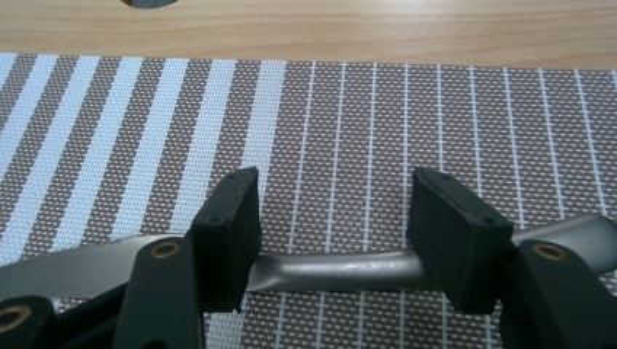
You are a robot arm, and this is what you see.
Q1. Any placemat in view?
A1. yes

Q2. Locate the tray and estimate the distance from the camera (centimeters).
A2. I can't tell, because I don't see any tray.

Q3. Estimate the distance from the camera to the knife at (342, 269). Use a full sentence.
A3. The knife at (342, 269) sits 10.2 cm from the camera.

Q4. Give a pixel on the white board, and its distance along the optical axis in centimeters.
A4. No white board in view, so I can't say.

